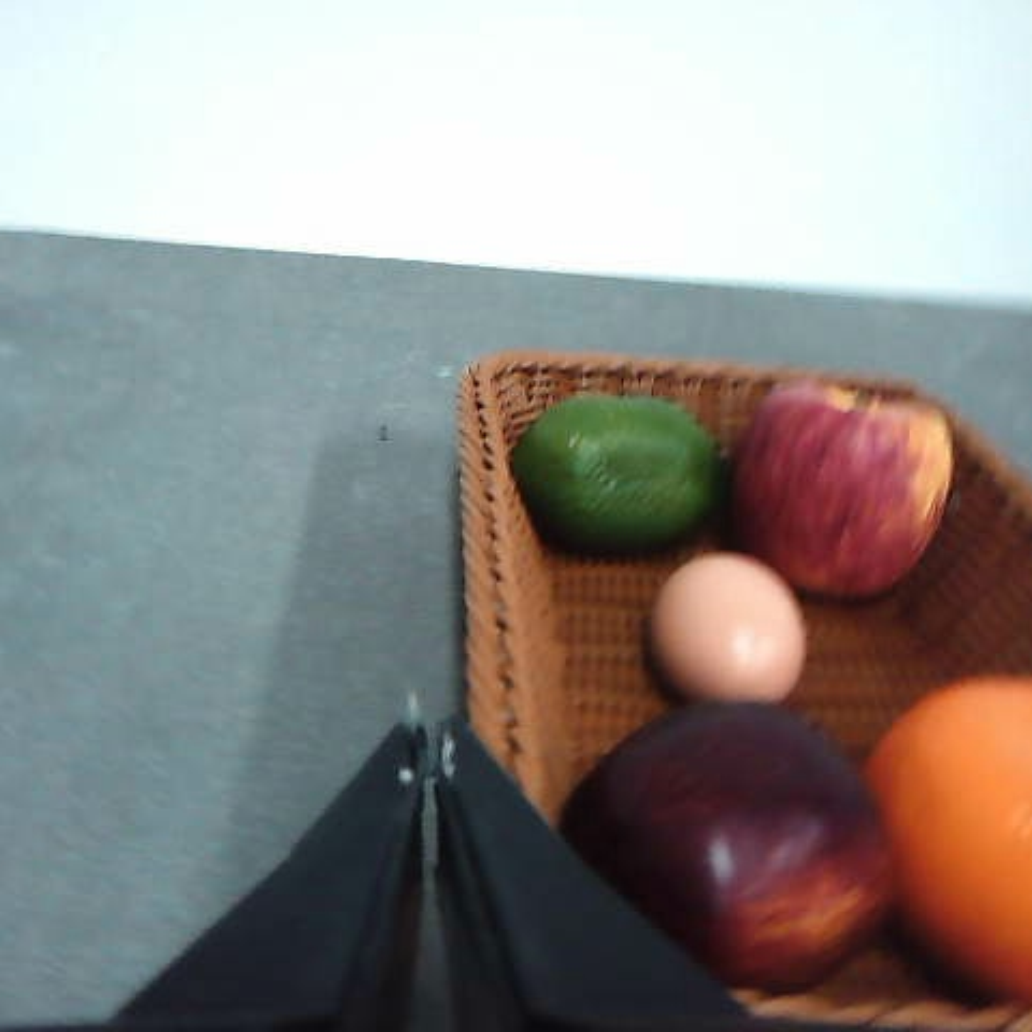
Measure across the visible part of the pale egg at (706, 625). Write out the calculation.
Real size: about 4.4 cm
Edges: (652, 624), (804, 629)
Apparent size = sqrt((804 - 652)^2 + (629 - 624)^2) = 152 px
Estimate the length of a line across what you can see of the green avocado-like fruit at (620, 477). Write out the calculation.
Real size: about 6.1 cm
Edges: (620, 394), (620, 557)
Apparent size = 557 - 394 = 163 px
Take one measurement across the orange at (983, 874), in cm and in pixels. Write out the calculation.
Real size: about 7.0 cm
Edges: (983, 680), (983, 983)
Apparent size = 983 - 680 = 303 px
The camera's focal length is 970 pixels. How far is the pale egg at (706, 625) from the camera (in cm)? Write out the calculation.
Distance = focal length * real size / apparent size = 970 * 4.4 / 152 = 28.1 cm
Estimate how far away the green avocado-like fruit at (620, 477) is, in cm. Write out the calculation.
Distance = focal length * real size / apparent size = 970 * 6.1 / 163 = 36.3 cm
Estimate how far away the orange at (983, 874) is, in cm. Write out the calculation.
Distance = focal length * real size / apparent size = 970 * 7.0 / 303 = 22.4 cm
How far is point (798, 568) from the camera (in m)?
0.344
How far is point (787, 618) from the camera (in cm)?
29.1
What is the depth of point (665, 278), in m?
0.741
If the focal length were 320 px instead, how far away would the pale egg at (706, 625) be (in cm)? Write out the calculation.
Distance = focal length * real size / apparent size = 320 * 4.4 / 152 = 9.3 cm
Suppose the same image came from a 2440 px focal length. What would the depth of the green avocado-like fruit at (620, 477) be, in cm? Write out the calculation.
Distance = focal length * real size / apparent size = 2440 * 6.1 / 163 = 91.3 cm
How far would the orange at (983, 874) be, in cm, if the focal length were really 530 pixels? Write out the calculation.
Distance = focal length * real size / apparent size = 530 * 7.0 / 303 = 12.2 cm
